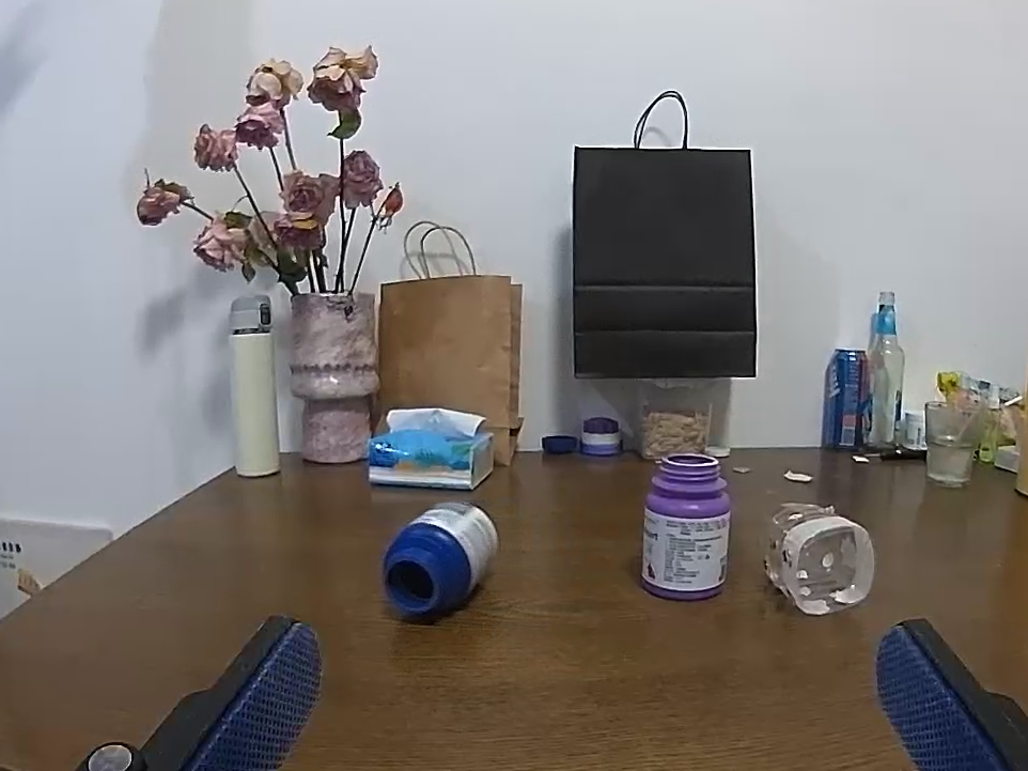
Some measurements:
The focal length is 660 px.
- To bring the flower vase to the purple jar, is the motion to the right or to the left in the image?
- Right
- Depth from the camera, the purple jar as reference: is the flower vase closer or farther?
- Farther
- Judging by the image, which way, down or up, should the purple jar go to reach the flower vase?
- Up
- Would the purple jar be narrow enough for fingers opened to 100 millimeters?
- Yes
